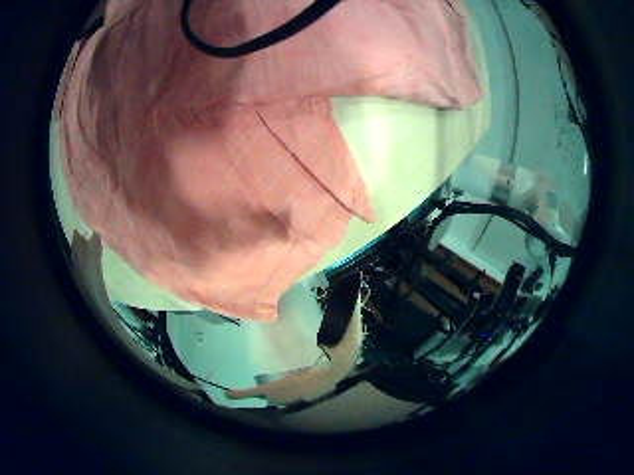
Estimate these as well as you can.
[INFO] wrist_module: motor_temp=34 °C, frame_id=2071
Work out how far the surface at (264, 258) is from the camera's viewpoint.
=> 90 millimetres
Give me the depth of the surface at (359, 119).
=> 93 millimetres
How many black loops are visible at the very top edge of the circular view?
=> There is one black loop at the top edge.
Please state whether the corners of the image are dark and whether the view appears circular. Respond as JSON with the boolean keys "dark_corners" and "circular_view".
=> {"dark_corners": true, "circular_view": true}
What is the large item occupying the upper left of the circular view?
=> It is a piece of wrinkled pink fabric.
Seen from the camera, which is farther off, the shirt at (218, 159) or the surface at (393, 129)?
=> The surface at (393, 129)
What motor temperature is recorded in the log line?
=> 34 °C
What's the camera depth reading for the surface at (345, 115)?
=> 88 millimetres
